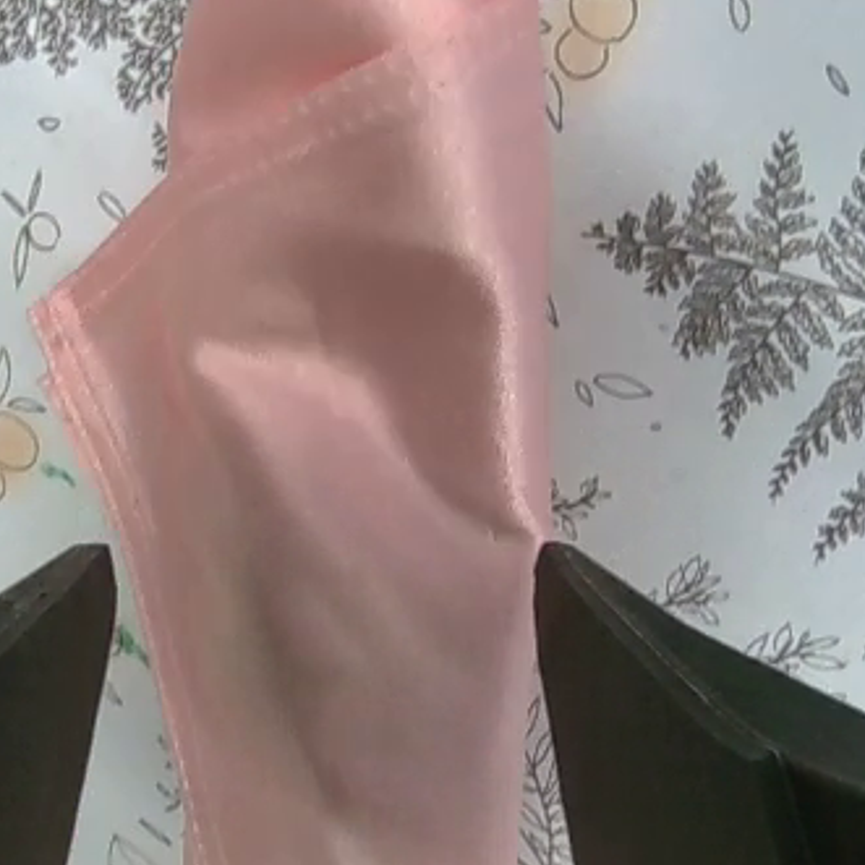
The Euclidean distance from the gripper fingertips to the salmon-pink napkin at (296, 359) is 1.3 inches.
